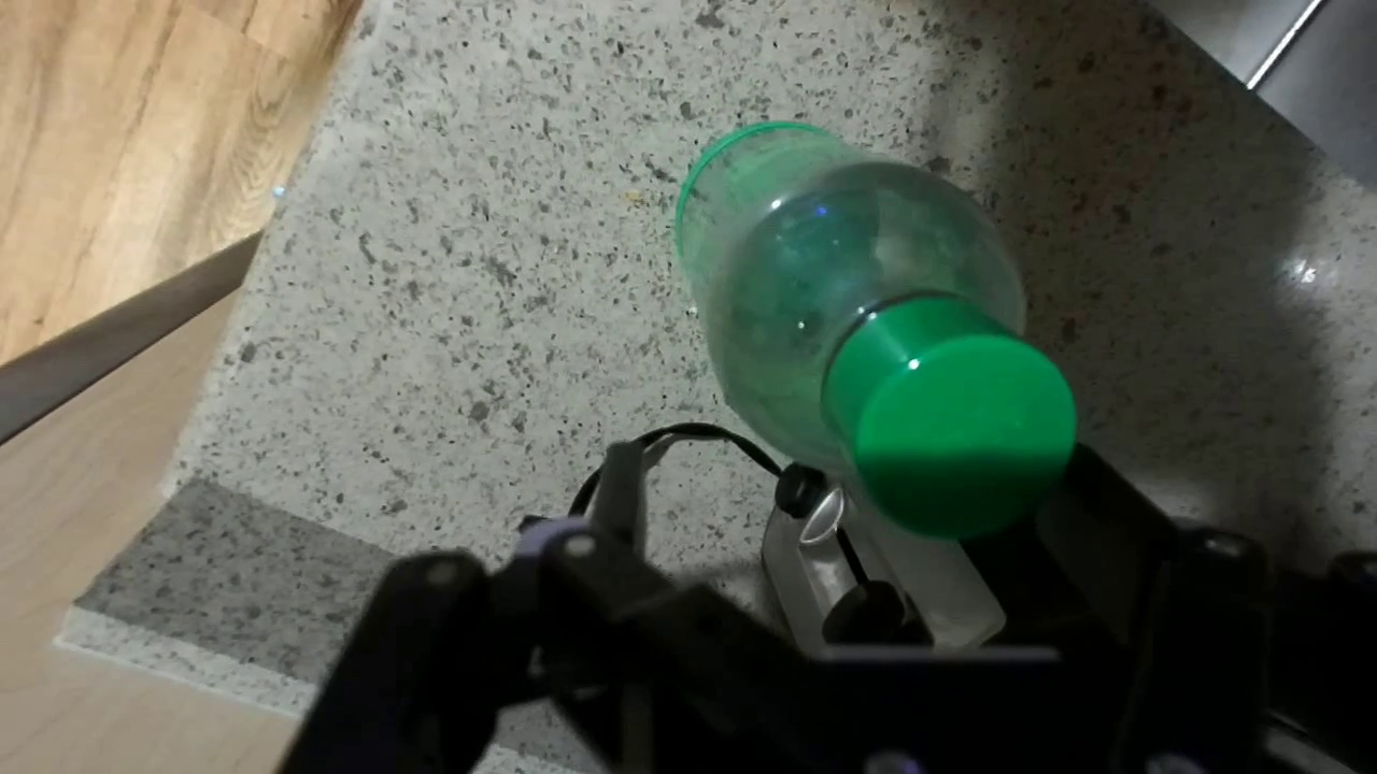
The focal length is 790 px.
Moving from the green lid to the granite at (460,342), does the horizontal pixel coordinate increase?

no

Which direction should the green lid be nudged, left or right, to bring it sideways toward the granite in the picture?

left

